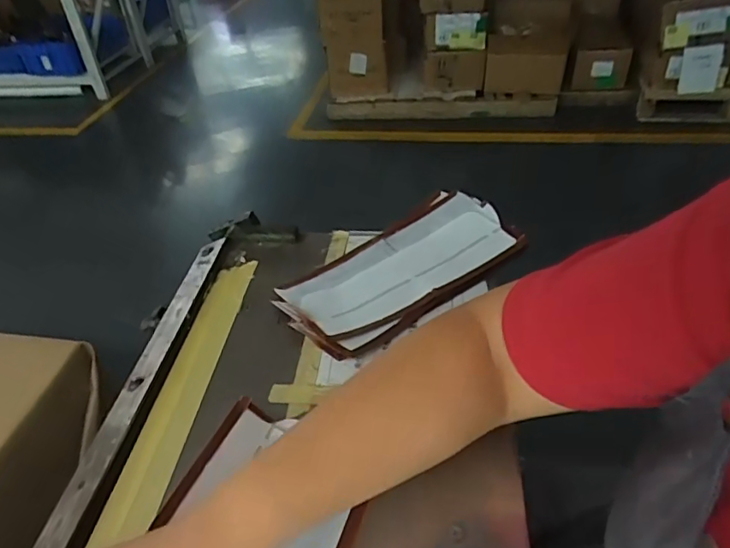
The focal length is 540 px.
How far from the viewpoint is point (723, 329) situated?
0.230m

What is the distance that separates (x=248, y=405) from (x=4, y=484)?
43.2cm

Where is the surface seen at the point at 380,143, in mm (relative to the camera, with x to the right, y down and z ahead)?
(75, -668, 2756)

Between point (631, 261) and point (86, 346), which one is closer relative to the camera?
point (631, 261)

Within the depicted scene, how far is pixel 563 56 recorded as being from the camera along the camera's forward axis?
202.3cm

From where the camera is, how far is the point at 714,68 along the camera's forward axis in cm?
200.2

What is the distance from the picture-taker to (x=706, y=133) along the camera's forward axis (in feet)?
7.145

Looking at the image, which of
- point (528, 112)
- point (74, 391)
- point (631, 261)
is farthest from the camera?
point (528, 112)

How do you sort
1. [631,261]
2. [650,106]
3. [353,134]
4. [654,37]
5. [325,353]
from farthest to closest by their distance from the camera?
[353,134] → [650,106] → [654,37] → [325,353] → [631,261]

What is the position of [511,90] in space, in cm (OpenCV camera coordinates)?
(64.8, -81.8, 243.8)

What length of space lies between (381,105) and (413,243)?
242.9 centimetres

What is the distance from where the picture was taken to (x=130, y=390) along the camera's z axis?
1.415 feet

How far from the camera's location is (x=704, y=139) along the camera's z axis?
2.203 m

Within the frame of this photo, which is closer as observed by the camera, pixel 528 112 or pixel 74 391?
pixel 74 391

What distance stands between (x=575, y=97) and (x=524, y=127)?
0.270 metres

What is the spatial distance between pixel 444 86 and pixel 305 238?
211.1cm

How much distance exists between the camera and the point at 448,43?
2162 millimetres

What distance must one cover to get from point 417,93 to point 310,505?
2.550 m

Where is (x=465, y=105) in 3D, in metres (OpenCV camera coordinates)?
(0.470, -0.790, 2.556)

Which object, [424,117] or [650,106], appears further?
[424,117]

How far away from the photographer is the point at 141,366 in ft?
1.490

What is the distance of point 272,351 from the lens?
47.8cm

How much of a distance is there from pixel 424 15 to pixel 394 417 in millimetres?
2154
